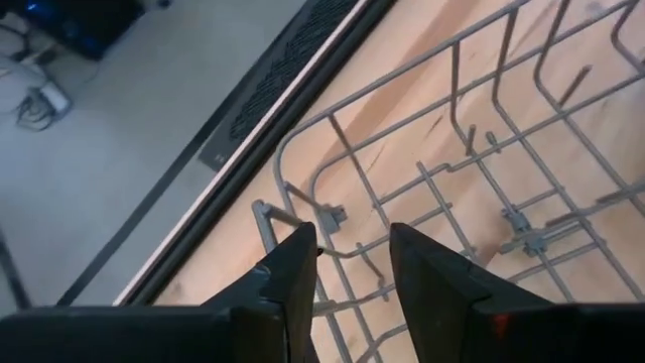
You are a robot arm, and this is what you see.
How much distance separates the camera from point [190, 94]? 1.42m.
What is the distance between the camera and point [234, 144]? 0.30m.
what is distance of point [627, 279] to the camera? 0.19m.
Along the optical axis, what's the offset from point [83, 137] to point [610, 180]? -1.37m.
